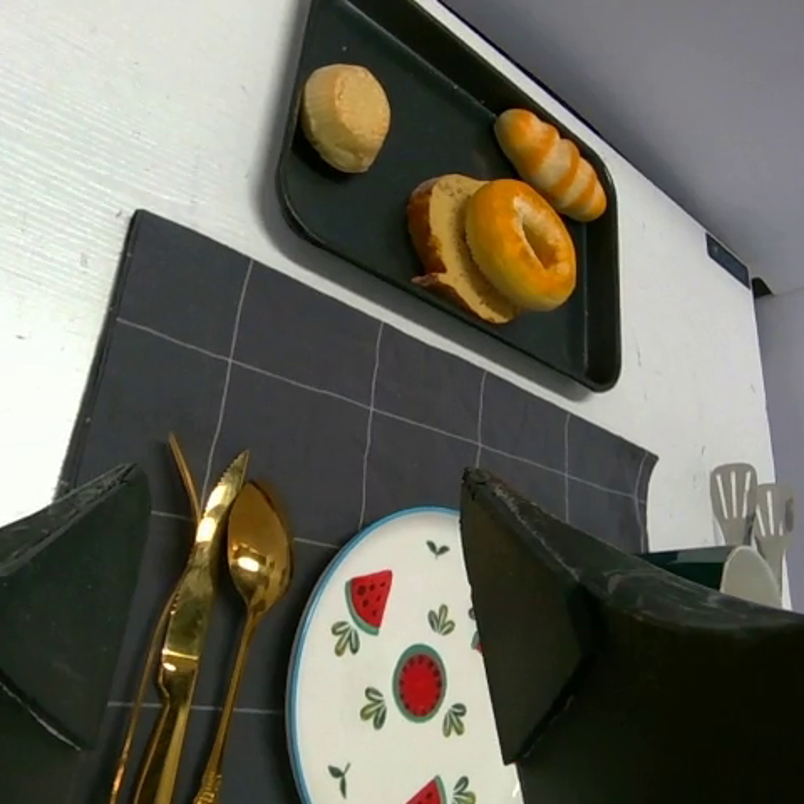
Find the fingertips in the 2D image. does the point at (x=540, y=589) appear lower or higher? The point at (x=540, y=589) is lower in the 2D image.
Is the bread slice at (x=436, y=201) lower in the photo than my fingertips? No.
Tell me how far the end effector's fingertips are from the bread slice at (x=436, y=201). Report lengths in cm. The gap is 35.3 cm.
